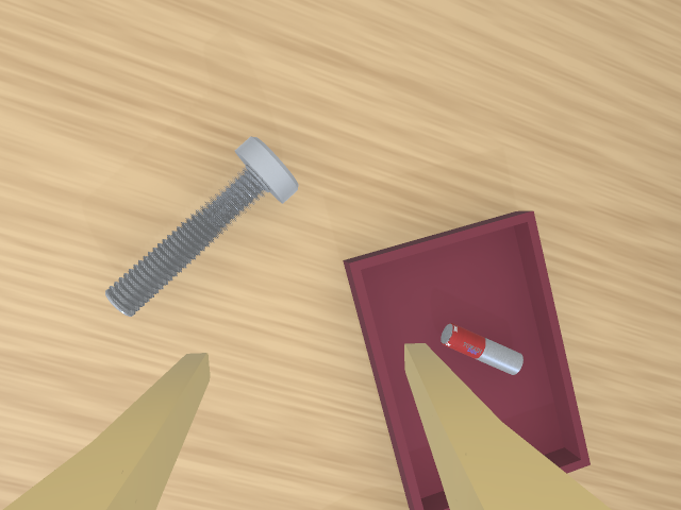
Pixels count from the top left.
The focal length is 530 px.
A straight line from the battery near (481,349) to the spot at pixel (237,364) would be fourteen centimetres long.
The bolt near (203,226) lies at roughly twenty-eight centimetres from the camera.
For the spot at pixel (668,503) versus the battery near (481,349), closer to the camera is the battery near (481,349).
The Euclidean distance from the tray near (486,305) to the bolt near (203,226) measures eighteen centimetres.
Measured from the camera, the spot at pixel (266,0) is thirty centimetres away.
